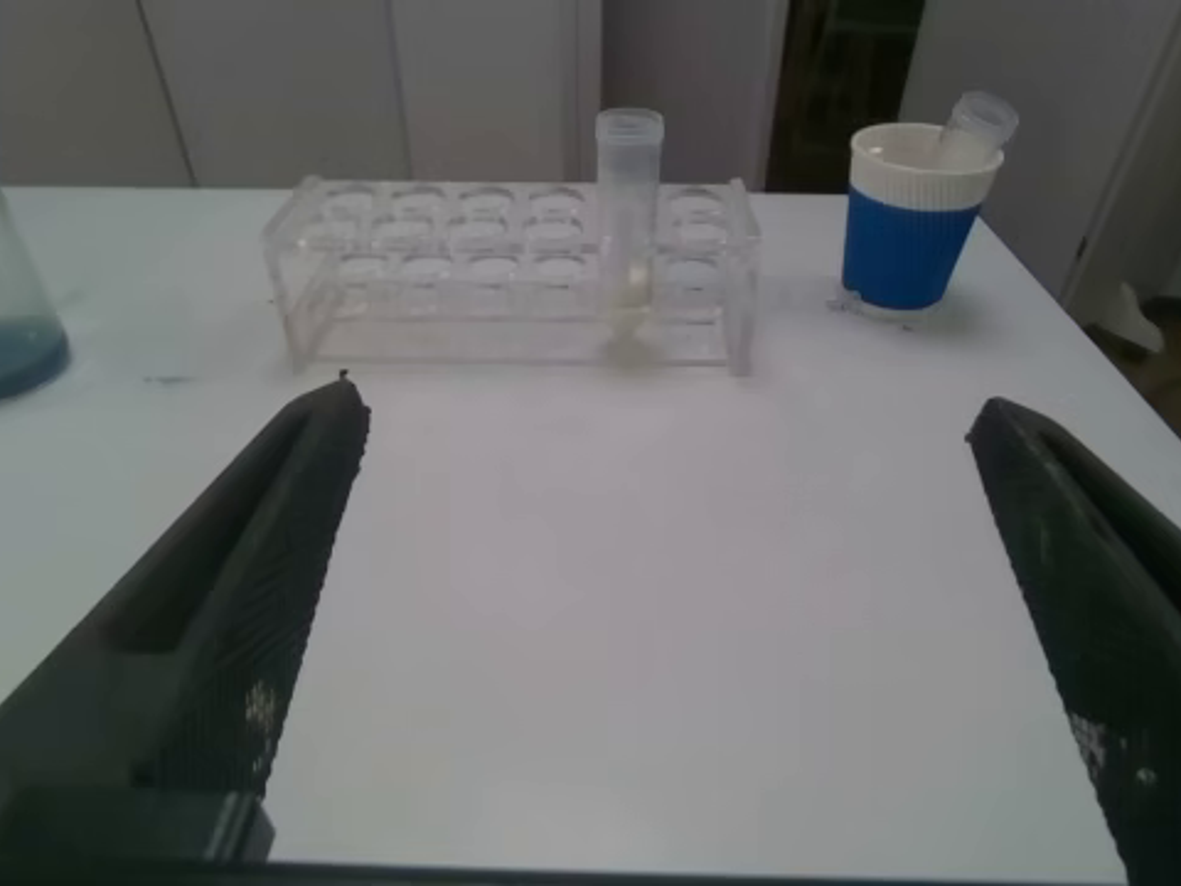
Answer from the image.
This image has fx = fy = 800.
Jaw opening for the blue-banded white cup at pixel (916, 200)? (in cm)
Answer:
6.2
